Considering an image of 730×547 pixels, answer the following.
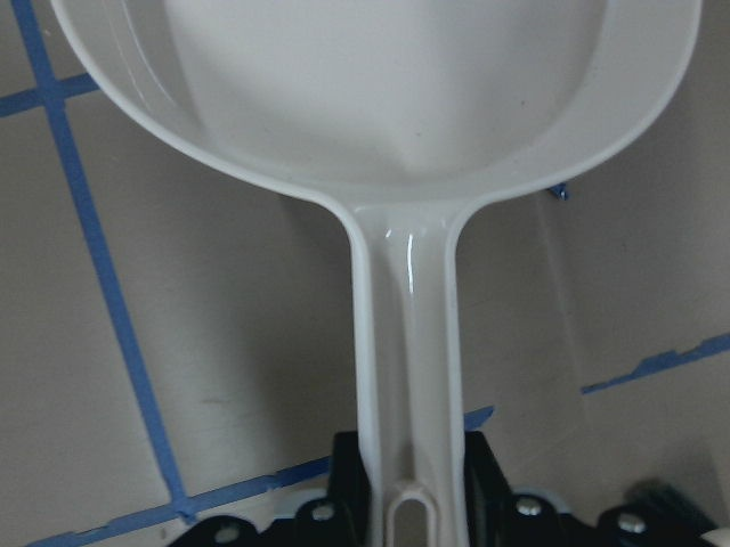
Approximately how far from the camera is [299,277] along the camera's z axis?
294 mm

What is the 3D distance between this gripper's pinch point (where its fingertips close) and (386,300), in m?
0.051

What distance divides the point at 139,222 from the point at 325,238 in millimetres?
101

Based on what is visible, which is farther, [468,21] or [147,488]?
[147,488]

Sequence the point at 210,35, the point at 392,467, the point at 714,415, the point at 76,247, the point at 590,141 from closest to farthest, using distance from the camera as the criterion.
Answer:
the point at 392,467
the point at 590,141
the point at 210,35
the point at 76,247
the point at 714,415

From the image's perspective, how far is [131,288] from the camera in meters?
0.290

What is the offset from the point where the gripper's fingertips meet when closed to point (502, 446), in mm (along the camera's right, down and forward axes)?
(66, 42, 147)

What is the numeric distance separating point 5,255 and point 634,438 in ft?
1.212

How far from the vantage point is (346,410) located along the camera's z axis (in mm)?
302

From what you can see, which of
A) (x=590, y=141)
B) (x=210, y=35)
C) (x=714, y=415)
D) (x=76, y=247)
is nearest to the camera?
(x=590, y=141)

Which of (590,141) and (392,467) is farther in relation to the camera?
(590,141)

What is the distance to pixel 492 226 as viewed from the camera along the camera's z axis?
0.970 ft

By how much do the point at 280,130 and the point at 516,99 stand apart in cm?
9.9

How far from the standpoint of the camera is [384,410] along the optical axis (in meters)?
0.151

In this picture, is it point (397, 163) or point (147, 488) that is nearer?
point (397, 163)

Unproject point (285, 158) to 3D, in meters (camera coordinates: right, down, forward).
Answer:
(-0.033, -0.046, 0.211)

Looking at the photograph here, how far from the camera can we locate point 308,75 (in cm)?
21.8

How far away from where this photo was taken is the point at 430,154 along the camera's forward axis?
221mm

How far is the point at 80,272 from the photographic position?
0.288 meters

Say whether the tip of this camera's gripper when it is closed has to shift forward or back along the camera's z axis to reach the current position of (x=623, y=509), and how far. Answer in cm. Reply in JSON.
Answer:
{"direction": "back", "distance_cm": 5.1}

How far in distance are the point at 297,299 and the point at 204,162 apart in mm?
137

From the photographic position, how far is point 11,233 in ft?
0.934

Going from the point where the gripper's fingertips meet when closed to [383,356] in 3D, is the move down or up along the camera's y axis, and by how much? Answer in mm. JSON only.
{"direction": "up", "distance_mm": 34}

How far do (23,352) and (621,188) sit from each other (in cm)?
34.4

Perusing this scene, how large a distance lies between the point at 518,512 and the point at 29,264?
0.283 meters

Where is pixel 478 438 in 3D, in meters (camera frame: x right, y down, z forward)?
(0.032, 0.046, 0.151)

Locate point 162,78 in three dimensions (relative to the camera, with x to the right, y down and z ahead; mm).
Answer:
(-77, -74, 198)
